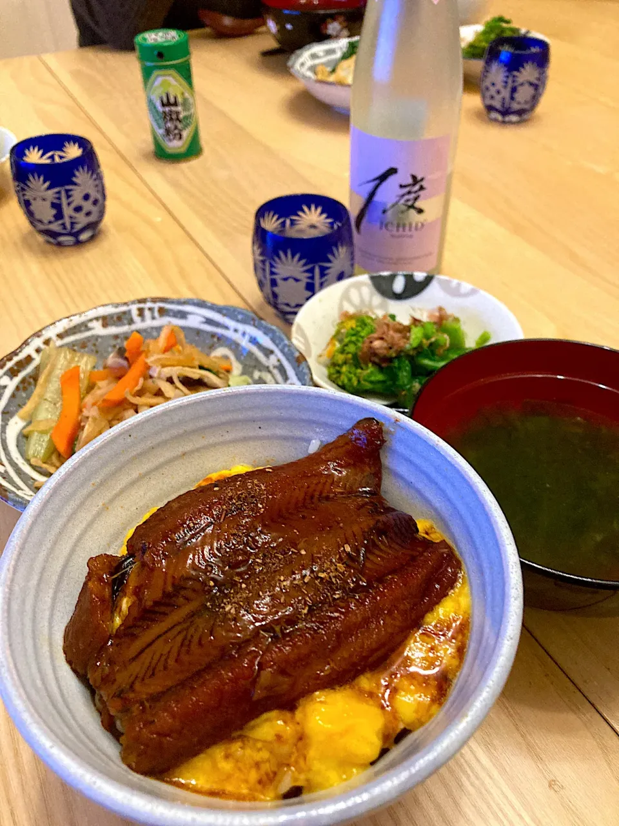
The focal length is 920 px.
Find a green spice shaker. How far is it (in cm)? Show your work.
Position in the image: (170, 91)
Opposite edges: (158, 29), (180, 159)
Apparent size = sqrt((180 - 158)^2 + (159 - 29)^2) = 132 px
Physical size: about 8.5 cm
Depth = focal length * physical size / apparent size = 920 * 8.5 / 132 = 59.2 cm
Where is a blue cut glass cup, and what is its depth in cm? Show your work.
Position in the image: (300, 250)
Opposite edges: (276, 310), (321, 195)
Apparent size = sqrt((321 - 276)^2 + (310 - 195)^2) = 123 px
Physical size: about 6.3 cm
Depth = focal length * physical size / apparent size = 920 * 6.3 / 123 = 47.1 cm
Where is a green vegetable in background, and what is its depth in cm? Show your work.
Position in the image: (402, 365)
Opposite edges: (327, 366), (488, 341)
Apparent size = sqrt((488 - 327)^2 + (366 - 341)^2) = 163 px
Physical size: about 7.7 cm
Depth = focal length * physical size / apparent size = 920 * 7.7 / 163 = 43.5 cm
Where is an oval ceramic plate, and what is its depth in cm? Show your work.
Position in the image: (402, 307)
Opposite edges: (294, 321), (501, 302)
Apparent size = sqrt((501 - 294)^2 + (321 - 302)^2) = 208 px
Physical size: about 10.6 cm
Depth = focal length * physical size / apparent size = 920 * 10.6 / 208 = 46.9 cm
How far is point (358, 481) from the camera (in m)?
0.319
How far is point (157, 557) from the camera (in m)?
0.294
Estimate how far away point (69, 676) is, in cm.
29.2
